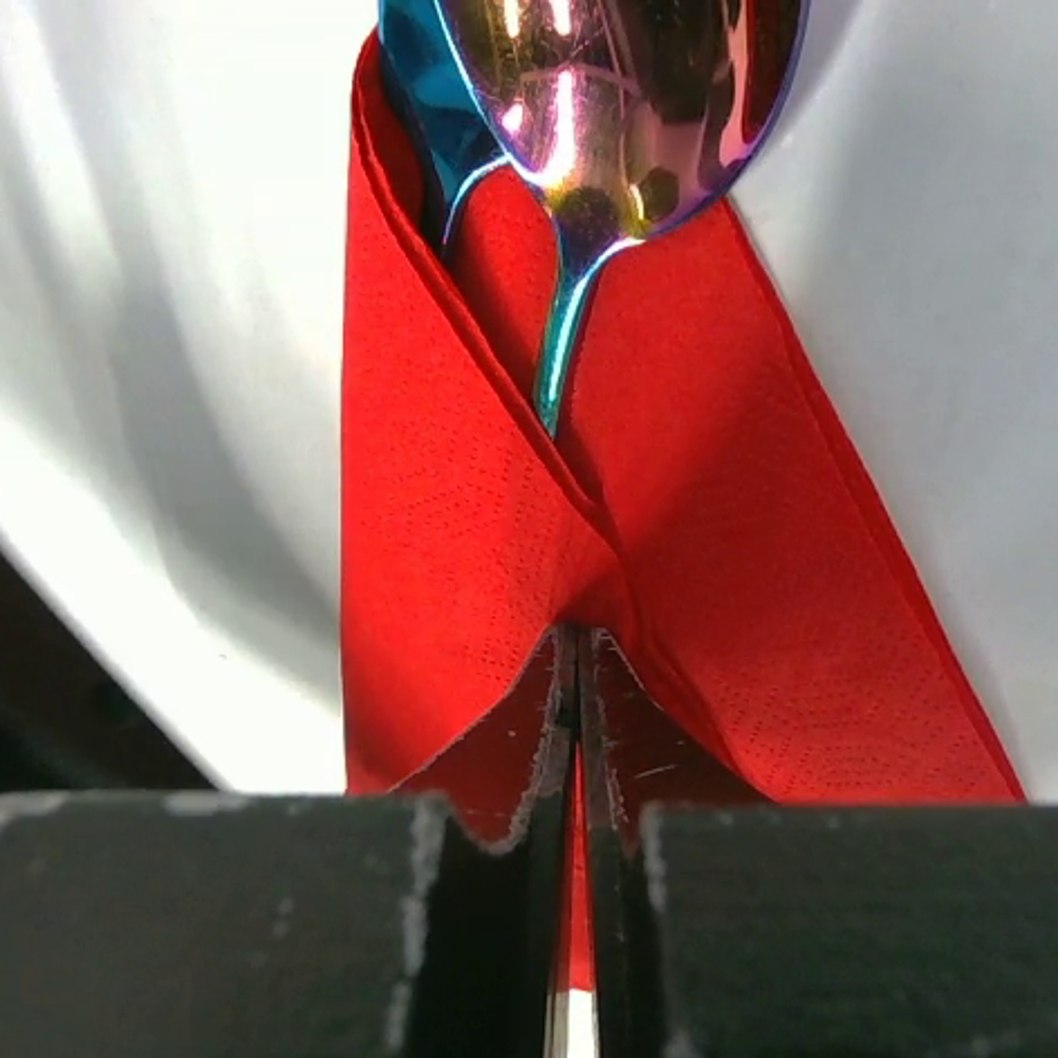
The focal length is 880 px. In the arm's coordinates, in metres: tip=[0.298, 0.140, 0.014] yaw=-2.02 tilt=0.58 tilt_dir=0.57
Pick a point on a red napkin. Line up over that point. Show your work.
Red napkin: pixel (702, 516)
Going straight down, the gripper lands at: (572, 627)
Offset right in the picture ≈ 0.021 m
Offset up in the picture ≈ 0.027 m
Picture right, in the arm's axes = (cos(yaw), sin(yaw)) = (cos(-2.02), sin(-2.02)) = (-0.434, -0.901)
Picture up, in the arm's axes = (-sin(yaw), cos(yaw)) = (0.901, -0.434)
Move = offset right × picture right + offset up × picture up = 0.021 × (-0.434, -0.901) + 0.027 × (0.901, -0.434) = (0.015, -0.031) m
Target = tip + move = (0.298, 0.140) + (0.015, -0.031) = (0.313, 0.109) m
Distance to move = √(0.015² + (-0.031)²) = 0.034 m
Lined up before moving (within 0.02 m)? 0.034 ≥ 0.02, so no
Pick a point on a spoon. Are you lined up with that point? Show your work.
Spoon: pixel (628, 110)
Going straight down, the gripper lands at: (572, 627)
Offset right in the picture ≈ 0.011 m
Offset up in the picture ≈ 0.082 m
Picture right, in the arm's axes = (cos(yaw), sin(yaw)) = (cos(-2.02), sin(-2.02)) = (-0.434, -0.901)
Picture up, in the arm's axes = (-sin(yaw), cos(yaw)) = (0.901, -0.434)
Move = offset right × picture right + offset up × picture up = 0.011 × (-0.434, -0.901) + 0.082 × (0.901, -0.434) = (0.069, -0.045) m
Target = tip + move = (0.298, 0.140) + (0.069, -0.045) = (0.367, 0.095) m
Distance to move = √(0.069² + (-0.045)²) = 0.082 m
Lined up (within 0.02 m)? 0.082 ≥ 0.02, so no
